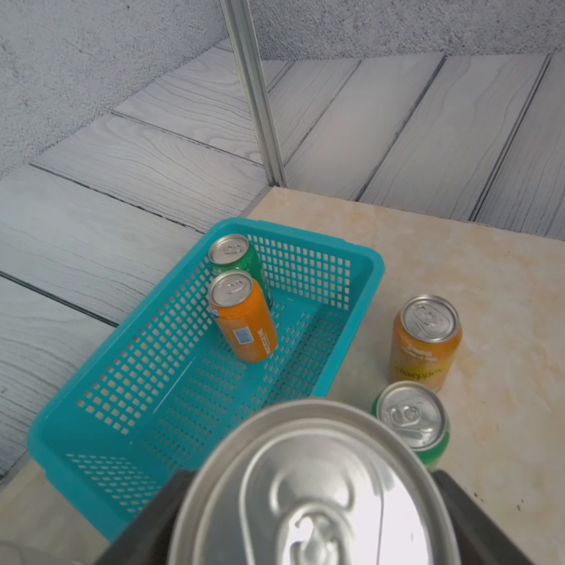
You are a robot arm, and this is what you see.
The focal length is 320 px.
length estimate for the orange can at (238, 302)	117 mm
the basket range from camera	390 mm
the orange can at (238, 302)_width	58 mm
the orange can at (238, 302) z distance from camera	343 mm
Distance (the orange can at (238, 302), the basket at (137, 420))	197 mm
